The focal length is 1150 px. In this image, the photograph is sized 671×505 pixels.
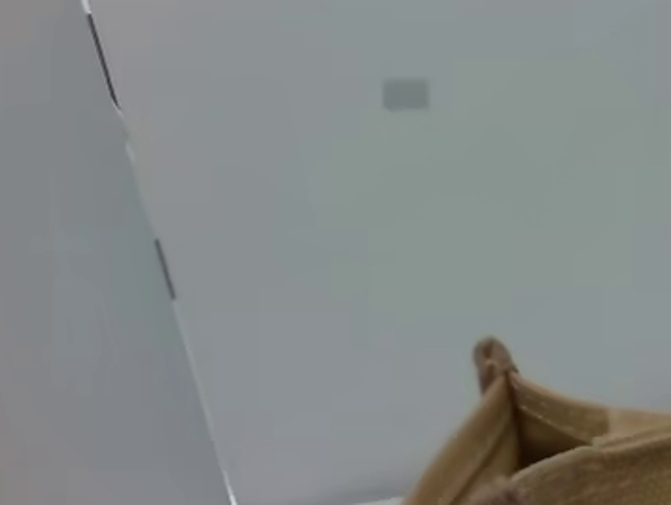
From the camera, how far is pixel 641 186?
0.757m

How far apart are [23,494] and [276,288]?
0.245m

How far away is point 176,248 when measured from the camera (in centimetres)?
82.8

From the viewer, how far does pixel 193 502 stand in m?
0.820

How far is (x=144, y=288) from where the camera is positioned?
2.660 ft

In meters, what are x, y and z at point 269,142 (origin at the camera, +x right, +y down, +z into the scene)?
(-0.046, -0.077, 0.801)

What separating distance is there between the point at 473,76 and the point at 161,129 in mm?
223

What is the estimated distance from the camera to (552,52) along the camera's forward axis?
75.0 cm

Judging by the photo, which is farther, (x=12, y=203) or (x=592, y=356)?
(x=592, y=356)

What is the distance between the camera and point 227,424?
84.8cm

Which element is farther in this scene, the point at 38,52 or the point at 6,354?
the point at 38,52

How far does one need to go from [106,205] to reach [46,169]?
0.218 feet

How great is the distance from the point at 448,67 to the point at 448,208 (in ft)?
0.316

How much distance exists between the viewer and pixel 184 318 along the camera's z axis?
83.8cm

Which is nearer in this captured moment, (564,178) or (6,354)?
(6,354)

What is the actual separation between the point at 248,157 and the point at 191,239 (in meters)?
0.073

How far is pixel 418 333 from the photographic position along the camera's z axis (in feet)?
2.643

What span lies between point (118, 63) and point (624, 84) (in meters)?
0.347

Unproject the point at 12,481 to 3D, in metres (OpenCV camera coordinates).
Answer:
(-0.177, 0.125, 0.637)

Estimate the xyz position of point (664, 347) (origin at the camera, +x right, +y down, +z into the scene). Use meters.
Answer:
(0.218, 0.062, 0.775)

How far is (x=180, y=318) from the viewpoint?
839 millimetres
